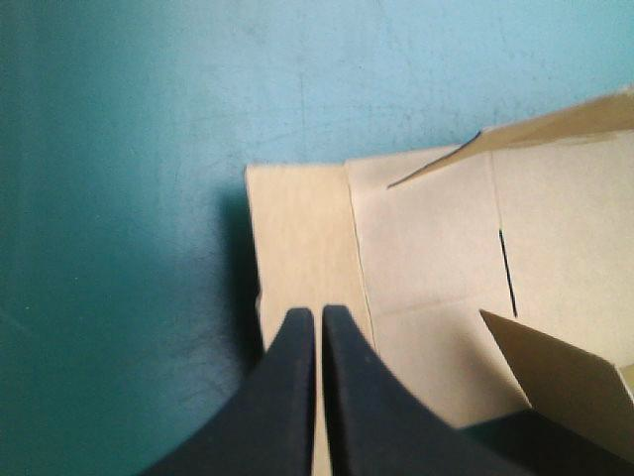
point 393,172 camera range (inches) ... 12.6
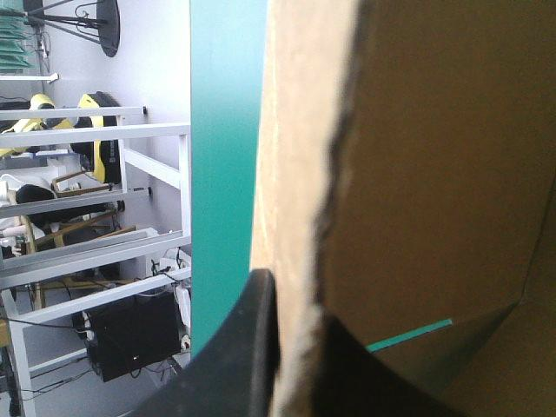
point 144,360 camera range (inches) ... 126.8
